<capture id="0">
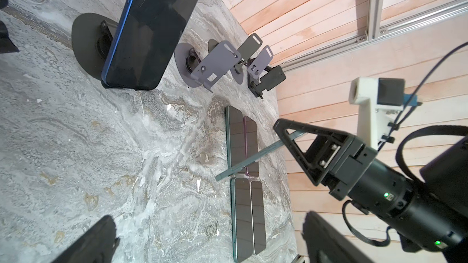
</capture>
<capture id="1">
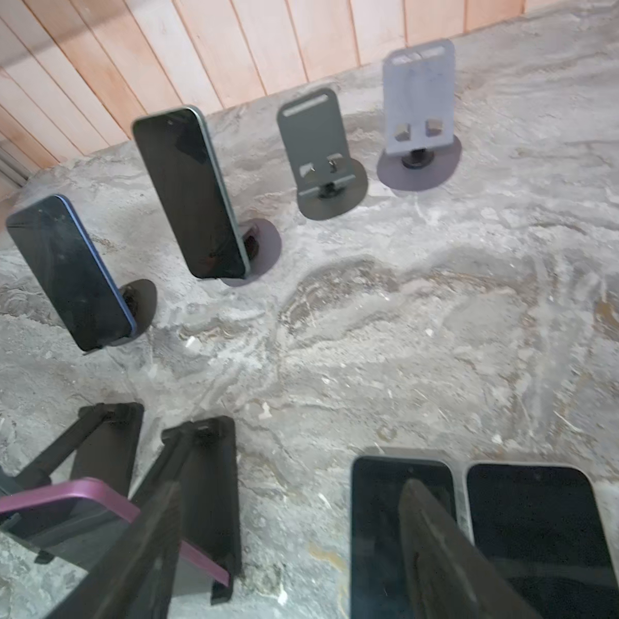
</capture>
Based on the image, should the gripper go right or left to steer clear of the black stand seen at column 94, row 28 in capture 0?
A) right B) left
A)
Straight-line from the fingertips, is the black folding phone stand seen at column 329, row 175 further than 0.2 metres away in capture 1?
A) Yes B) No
A)
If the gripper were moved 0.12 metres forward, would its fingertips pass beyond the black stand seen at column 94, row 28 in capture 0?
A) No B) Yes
A)
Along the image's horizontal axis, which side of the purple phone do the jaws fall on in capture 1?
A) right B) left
A)
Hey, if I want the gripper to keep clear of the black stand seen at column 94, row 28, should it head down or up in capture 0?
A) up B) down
B)
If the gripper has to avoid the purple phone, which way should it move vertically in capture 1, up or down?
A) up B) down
A)
